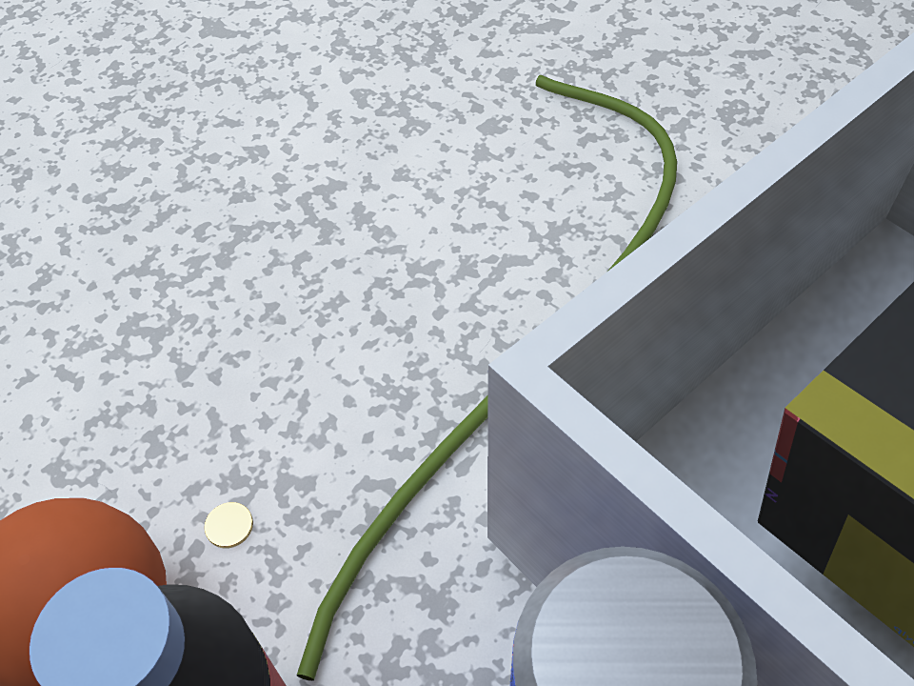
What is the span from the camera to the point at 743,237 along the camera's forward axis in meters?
0.313

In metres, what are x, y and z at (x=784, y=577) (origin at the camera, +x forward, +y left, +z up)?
(0.226, -0.079, -0.056)

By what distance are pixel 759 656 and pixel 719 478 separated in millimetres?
137

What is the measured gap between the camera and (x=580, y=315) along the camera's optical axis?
272 millimetres

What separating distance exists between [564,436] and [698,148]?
0.907ft

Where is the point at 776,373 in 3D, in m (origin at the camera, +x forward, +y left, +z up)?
(0.398, -0.135, -0.013)

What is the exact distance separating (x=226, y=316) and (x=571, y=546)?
0.675ft

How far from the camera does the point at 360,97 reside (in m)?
0.509

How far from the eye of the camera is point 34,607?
0.934 feet

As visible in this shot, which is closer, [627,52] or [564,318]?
[564,318]

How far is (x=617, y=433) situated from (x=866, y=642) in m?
0.076

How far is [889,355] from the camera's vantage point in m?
0.254

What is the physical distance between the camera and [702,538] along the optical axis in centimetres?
23.2

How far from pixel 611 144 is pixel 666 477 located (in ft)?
0.914

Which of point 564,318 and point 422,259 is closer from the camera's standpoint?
point 564,318

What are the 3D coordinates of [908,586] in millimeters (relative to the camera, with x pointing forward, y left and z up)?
(258, -124, -67)

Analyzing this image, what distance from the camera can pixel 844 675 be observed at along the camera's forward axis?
213 mm

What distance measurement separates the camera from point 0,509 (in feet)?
1.225

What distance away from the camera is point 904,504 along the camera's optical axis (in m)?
0.234

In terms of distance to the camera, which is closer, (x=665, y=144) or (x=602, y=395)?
(x=602, y=395)

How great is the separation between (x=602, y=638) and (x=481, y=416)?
0.186 meters

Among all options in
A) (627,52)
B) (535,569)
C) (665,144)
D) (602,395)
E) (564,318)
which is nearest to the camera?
(564,318)

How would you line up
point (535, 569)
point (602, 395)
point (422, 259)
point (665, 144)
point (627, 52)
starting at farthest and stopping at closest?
point (627, 52) > point (665, 144) > point (422, 259) > point (535, 569) > point (602, 395)
